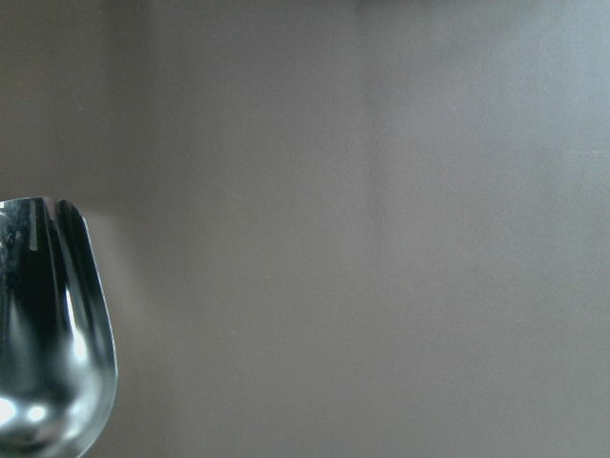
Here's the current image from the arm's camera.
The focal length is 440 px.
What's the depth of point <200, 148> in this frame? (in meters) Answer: I'd estimate 0.270 meters.
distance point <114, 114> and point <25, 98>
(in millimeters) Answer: About 50 millimeters apart.
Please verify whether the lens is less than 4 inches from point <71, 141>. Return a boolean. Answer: False
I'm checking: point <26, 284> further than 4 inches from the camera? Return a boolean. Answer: True
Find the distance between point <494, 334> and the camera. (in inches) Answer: About 11.9 inches.
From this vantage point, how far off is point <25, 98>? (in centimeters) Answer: Estimated at 25.5 centimeters.
